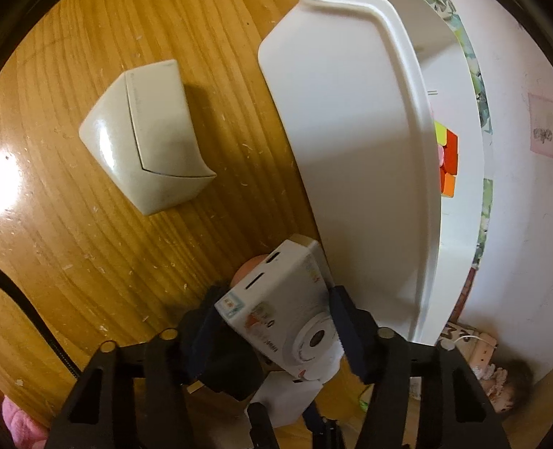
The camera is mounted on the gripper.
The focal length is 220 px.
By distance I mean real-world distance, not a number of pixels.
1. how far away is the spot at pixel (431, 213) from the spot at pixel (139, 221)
123 millimetres.
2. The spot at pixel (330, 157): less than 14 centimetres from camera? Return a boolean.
True
